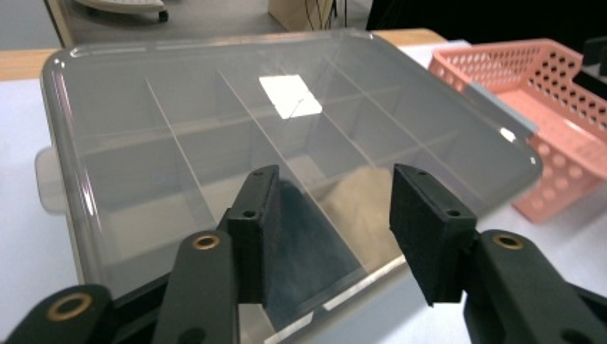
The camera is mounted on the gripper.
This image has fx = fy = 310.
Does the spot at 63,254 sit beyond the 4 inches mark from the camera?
Yes
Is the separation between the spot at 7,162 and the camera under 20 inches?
Yes
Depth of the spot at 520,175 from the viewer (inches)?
9.2
